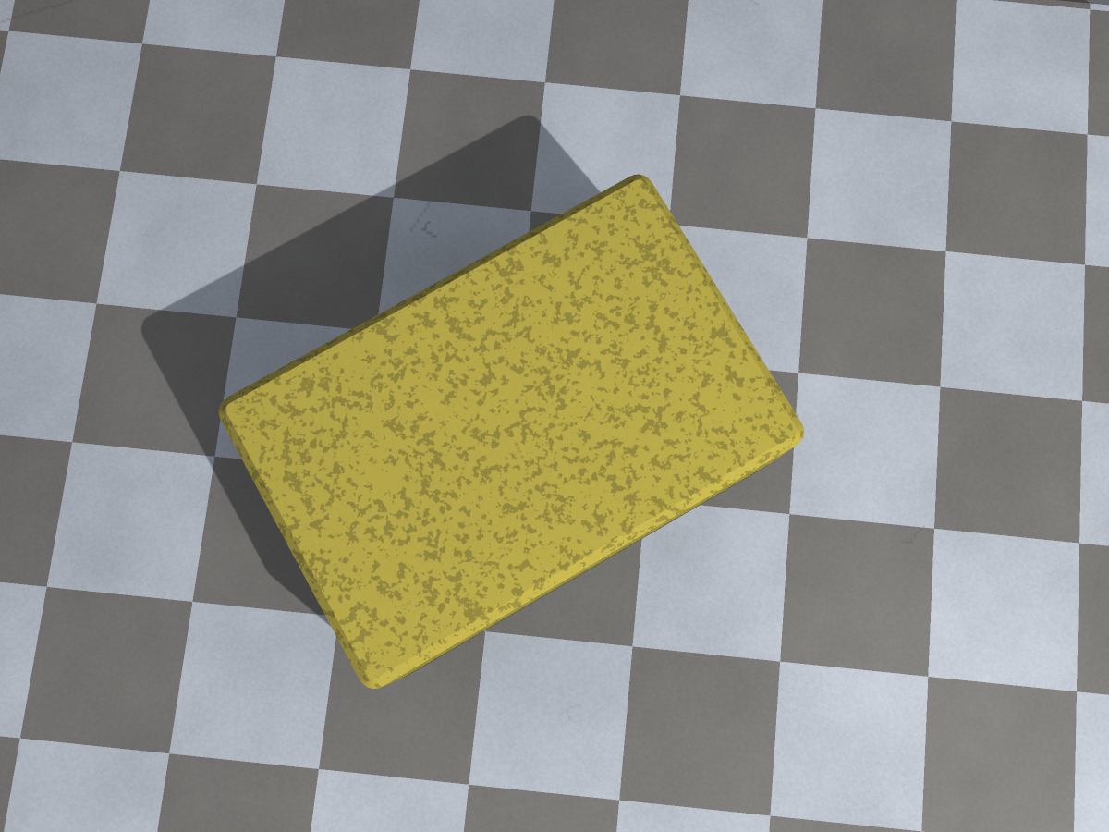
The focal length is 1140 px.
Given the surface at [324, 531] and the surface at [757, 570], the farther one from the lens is the surface at [757, 570].
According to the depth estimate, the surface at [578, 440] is twenty-three centimetres from the camera.
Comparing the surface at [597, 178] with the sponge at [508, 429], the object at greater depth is the surface at [597, 178].
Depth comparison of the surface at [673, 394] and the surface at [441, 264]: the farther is the surface at [441, 264].
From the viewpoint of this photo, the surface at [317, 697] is twenty-six centimetres away.
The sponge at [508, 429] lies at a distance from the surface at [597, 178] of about eight centimetres.
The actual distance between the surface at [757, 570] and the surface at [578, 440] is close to six centimetres.
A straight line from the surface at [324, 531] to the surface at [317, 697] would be five centimetres long.
